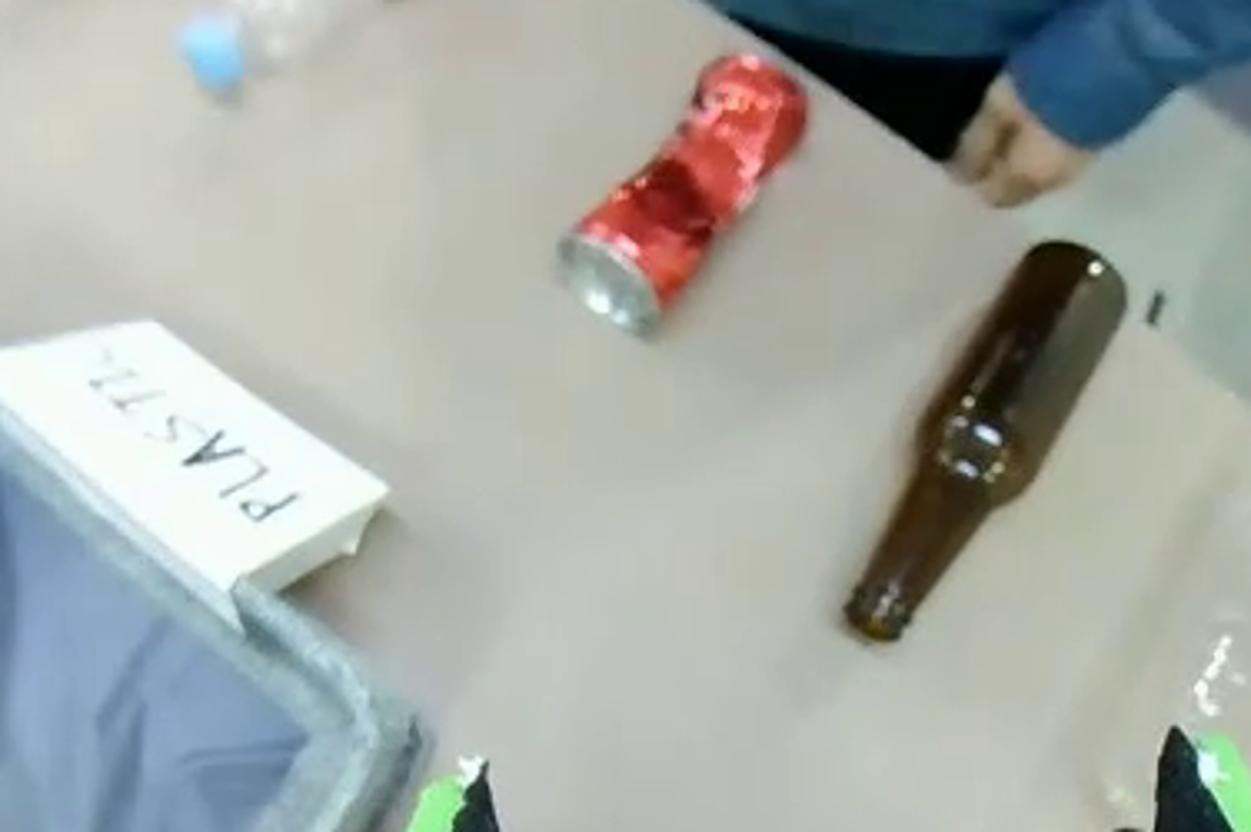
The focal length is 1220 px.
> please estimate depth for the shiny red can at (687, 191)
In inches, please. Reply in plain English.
In camera coordinates, the shiny red can at (687, 191) has a depth of 19.0 inches.
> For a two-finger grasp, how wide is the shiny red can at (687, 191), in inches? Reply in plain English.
The shiny red can at (687, 191) has a width of 1.7 inches.
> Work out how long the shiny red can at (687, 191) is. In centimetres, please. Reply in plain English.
Tip to tip, the shiny red can at (687, 191) measures about 13.2 centimetres.
